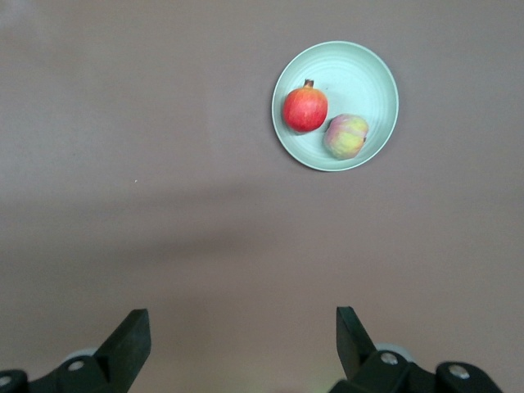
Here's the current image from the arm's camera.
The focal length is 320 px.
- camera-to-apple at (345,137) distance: 53cm
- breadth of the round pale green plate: 23cm
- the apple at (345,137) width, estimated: 6cm
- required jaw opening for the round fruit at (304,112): 8cm
